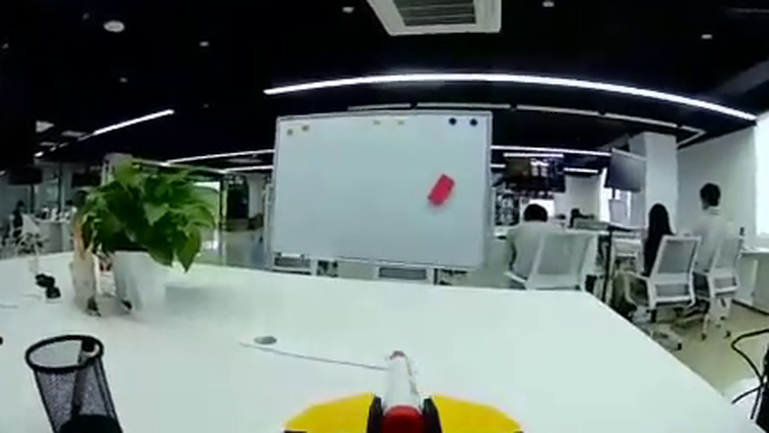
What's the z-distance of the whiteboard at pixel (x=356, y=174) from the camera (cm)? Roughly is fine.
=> 148 cm
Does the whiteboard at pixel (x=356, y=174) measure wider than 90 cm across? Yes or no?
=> No
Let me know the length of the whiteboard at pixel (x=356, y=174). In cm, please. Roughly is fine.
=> 92 cm
